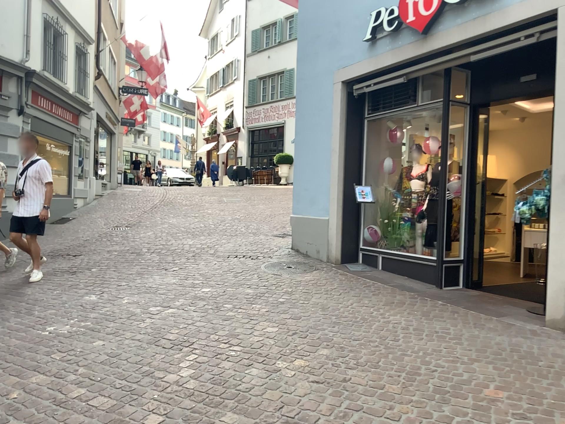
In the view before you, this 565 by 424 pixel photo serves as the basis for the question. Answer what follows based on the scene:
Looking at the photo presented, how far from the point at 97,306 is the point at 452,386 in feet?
11.4

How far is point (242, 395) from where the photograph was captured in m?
2.76

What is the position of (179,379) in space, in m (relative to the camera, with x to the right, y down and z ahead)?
(-0.63, 1.07, 3.00)

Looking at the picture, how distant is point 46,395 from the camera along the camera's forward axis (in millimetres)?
2854

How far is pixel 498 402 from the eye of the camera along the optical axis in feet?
8.50

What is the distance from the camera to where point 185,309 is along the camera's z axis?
14.9 feet

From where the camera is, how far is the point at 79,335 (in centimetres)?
391

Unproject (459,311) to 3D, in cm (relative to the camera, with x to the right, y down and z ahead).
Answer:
(172, 94, 445)

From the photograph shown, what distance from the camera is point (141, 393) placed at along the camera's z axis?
2.85 meters

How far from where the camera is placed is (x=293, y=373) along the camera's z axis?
3.04m

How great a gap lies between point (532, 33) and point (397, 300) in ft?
9.12

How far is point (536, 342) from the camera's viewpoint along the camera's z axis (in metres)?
3.55

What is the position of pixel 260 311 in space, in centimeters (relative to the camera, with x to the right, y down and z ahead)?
(-17, 94, 444)

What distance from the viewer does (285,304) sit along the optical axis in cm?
465
